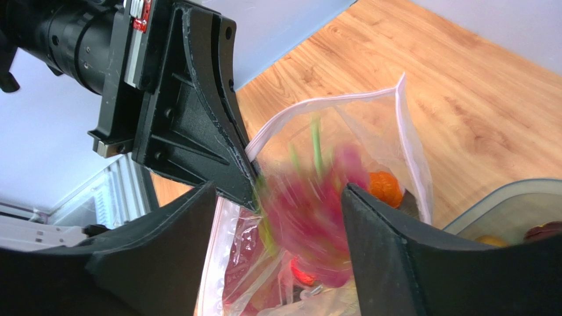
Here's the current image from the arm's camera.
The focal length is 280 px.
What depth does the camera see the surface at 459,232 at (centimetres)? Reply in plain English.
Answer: The camera is separated from the surface at 459,232 by 32.5 cm.
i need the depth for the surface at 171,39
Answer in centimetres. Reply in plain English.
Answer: Measured from the camera, the surface at 171,39 is 14.8 cm away.
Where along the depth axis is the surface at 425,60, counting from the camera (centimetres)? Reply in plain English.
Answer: From the lens, the surface at 425,60 is about 52.9 cm away.
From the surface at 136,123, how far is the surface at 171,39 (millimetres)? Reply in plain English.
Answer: The real-world distance between the surface at 136,123 and the surface at 171,39 is approximately 60 mm.
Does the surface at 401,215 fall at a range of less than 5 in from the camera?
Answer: Yep.
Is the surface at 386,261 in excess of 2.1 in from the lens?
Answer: Yep.
